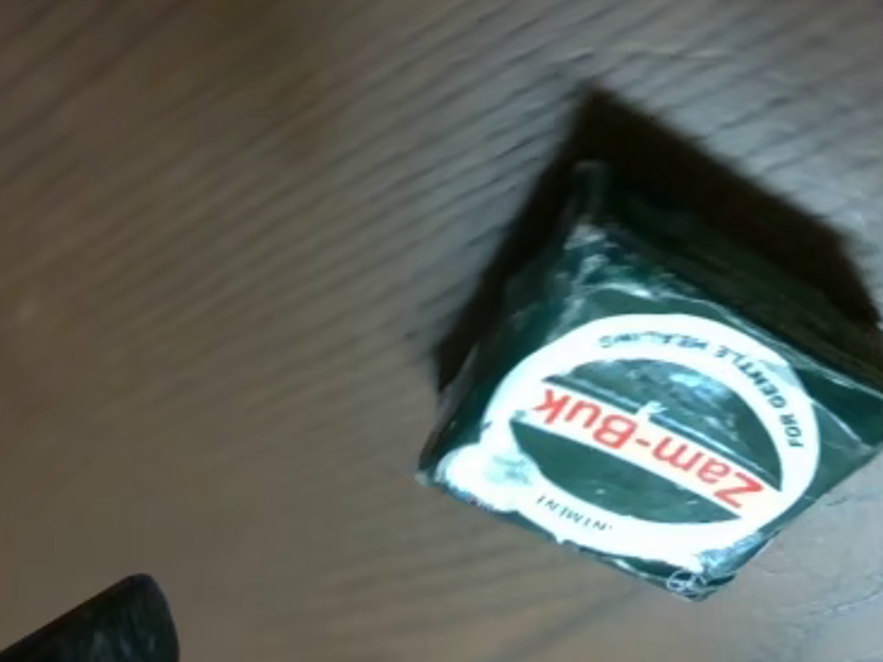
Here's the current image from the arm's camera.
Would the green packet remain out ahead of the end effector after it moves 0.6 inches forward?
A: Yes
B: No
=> A
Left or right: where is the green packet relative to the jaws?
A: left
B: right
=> B
